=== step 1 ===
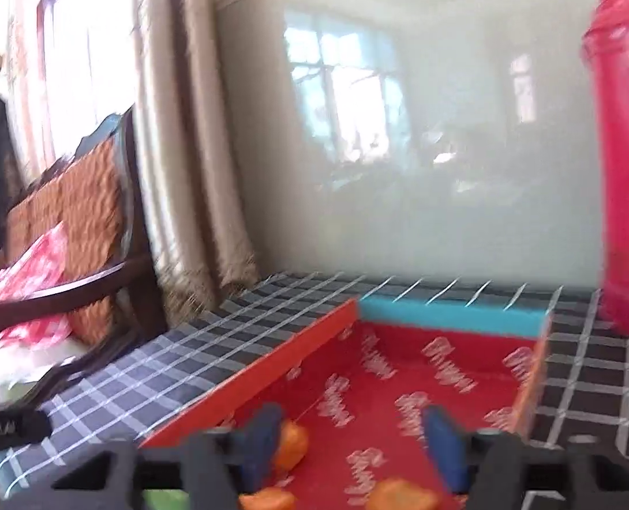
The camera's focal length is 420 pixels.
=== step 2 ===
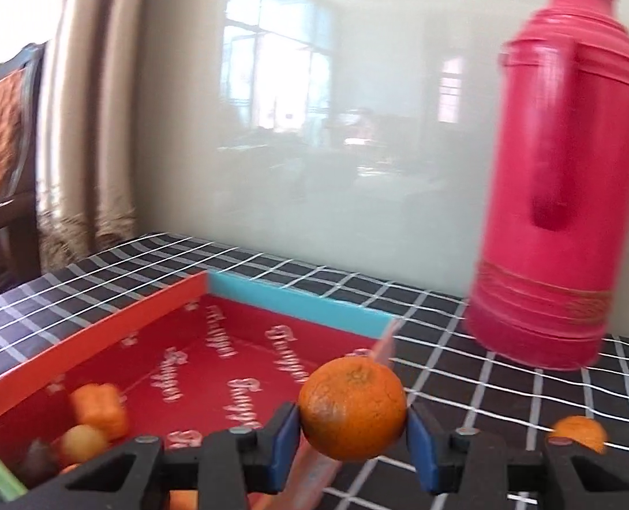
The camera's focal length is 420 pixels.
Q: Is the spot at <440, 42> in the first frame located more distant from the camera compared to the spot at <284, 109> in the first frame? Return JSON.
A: {"result": false}
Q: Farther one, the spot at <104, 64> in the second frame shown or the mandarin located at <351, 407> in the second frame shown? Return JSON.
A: {"result": "spot at <104, 64> in the second frame shown"}
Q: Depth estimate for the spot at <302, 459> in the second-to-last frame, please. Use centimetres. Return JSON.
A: {"result_cm": 24.7}
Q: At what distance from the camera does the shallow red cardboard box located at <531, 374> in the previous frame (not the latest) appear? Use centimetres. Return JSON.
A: {"result_cm": 20.1}
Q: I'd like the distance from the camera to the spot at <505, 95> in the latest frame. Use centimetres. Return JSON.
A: {"result_cm": 33.2}
